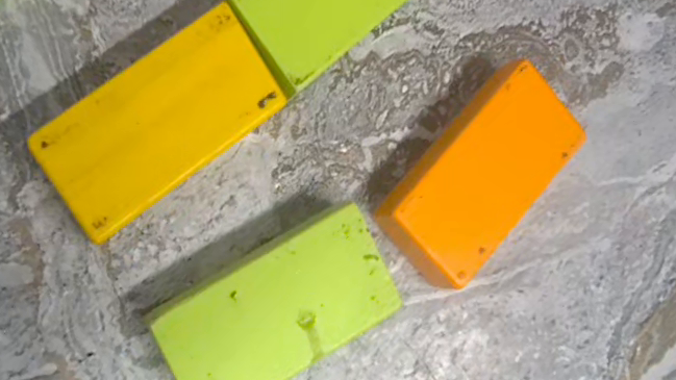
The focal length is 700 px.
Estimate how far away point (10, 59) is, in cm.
17.5
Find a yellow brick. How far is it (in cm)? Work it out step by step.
Location: (170, 115)
Edge pixels: (60, 194), (259, 54)
Size in pixels = sqrt((259 - 60)**2 + (194 - 54)**2) = 243 px
True size ~ 5.8 cm
Depth = focal length * true size / size in pixels = 700 * 5.8 / 243 = 16.7 cm
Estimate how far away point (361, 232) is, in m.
0.179
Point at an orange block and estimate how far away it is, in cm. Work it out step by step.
Location: (490, 167)
Edge pixels: (411, 259), (554, 91)
Size in pixels = sqrt((554 - 411)**2 + (259 - 91)**2) = 221 px
True size ~ 5.9 cm
Depth = focal length * true size / size in pixels = 700 * 5.9 / 221 = 18.7 cm
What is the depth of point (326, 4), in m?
0.178
